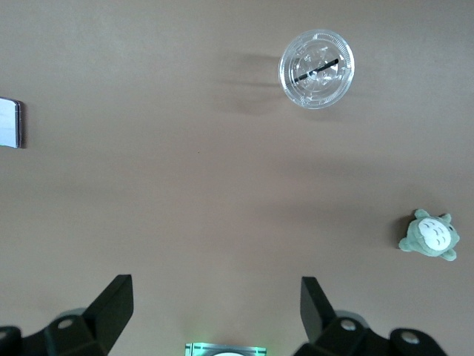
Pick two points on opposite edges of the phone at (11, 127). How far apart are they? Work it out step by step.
Real size ≈ 8.5 cm
Edges: (11, 99), (11, 147)
Size in the image = 147 - 99 = 48 px
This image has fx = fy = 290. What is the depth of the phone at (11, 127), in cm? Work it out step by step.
Distance = focal length · real size / size in the image = 290 · 8.5 / 48 = 51.4 cm
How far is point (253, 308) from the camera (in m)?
0.64
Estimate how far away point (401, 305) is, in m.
0.64
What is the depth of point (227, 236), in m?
0.59
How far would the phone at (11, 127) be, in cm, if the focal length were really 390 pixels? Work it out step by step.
Distance = focal length · real size / size in the image = 390 · 8.5 / 48 = 69.1 cm
